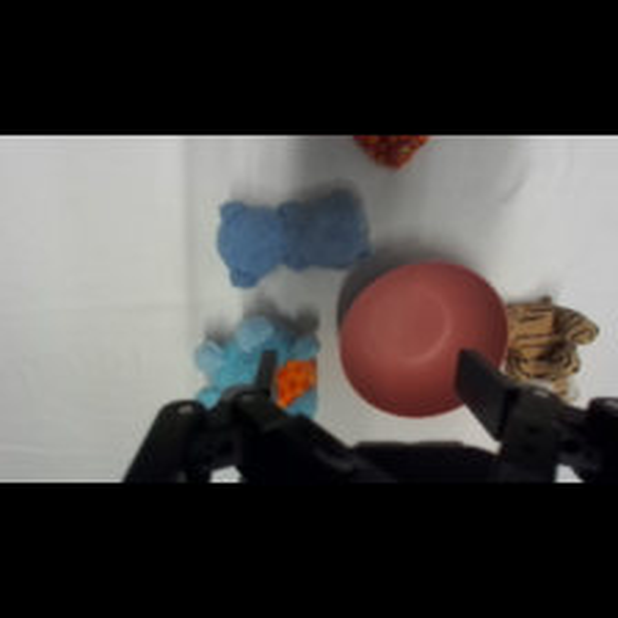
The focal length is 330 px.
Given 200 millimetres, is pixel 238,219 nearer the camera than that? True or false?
False
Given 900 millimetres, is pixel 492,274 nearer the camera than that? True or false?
True
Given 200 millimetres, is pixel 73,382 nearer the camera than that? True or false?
False
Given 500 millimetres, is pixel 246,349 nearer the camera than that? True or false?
True
